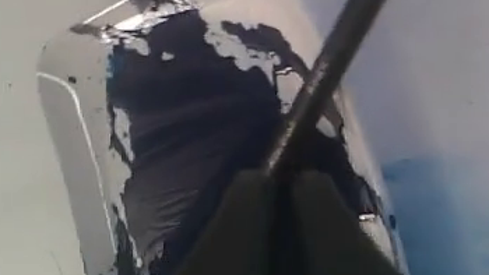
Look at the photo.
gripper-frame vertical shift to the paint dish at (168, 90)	64 mm down
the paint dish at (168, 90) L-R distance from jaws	47 mm to the left
